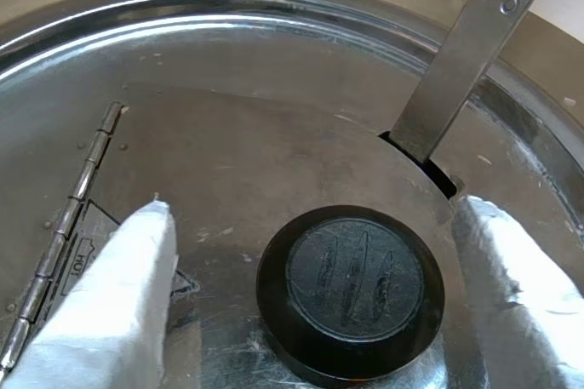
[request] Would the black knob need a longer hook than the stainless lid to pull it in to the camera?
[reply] no
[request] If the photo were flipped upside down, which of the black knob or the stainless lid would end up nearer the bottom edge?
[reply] the stainless lid
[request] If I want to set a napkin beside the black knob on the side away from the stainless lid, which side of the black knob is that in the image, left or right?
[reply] right
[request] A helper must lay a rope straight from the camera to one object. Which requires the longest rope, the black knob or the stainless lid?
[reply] the stainless lid
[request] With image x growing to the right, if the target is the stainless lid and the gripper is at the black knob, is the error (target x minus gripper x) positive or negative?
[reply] negative
